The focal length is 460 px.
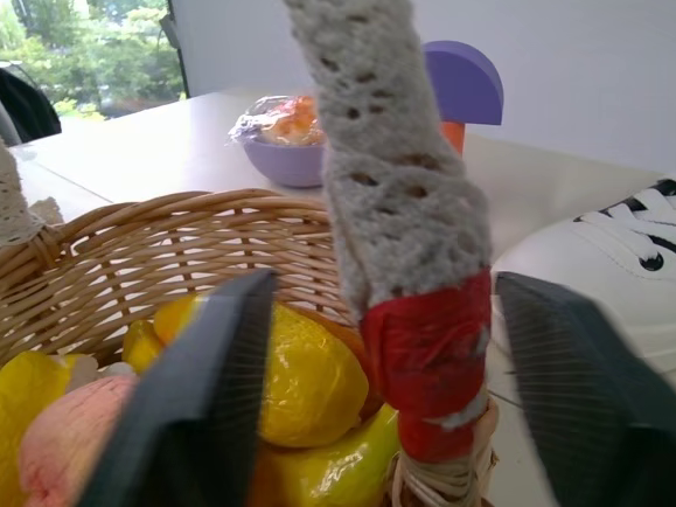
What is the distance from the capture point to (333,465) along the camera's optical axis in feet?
0.523

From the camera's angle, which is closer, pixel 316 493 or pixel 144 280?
pixel 316 493

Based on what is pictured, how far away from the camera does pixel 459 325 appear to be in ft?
0.218

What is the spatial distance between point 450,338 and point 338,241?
0.072 ft

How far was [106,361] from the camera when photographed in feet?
0.708

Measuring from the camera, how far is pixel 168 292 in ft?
0.739

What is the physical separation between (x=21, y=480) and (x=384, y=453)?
0.116 m

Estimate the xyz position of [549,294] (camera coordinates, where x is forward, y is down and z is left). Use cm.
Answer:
(8.4, 0.8, -3.9)

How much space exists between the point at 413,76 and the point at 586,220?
0.228m

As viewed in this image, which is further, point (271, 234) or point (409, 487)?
point (271, 234)

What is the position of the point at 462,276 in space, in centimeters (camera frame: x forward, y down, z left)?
(6.5, 0.3, -1.8)

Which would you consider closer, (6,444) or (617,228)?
(6,444)

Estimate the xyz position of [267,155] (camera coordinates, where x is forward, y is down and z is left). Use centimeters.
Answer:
(42.5, -8.9, 6.4)

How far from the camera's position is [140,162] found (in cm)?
57.2

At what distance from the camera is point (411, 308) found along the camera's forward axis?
0.216ft

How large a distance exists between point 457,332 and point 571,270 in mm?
194

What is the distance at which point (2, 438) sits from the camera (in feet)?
0.507

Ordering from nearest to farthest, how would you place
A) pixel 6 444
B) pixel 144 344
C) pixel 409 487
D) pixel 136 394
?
1. pixel 136 394
2. pixel 409 487
3. pixel 6 444
4. pixel 144 344

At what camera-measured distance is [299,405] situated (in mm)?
161

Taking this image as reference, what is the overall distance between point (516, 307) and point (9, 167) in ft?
0.616

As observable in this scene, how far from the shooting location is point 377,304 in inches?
2.67

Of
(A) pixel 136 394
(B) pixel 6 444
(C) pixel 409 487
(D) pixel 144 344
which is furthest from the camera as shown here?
(D) pixel 144 344

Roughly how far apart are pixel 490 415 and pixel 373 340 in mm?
37
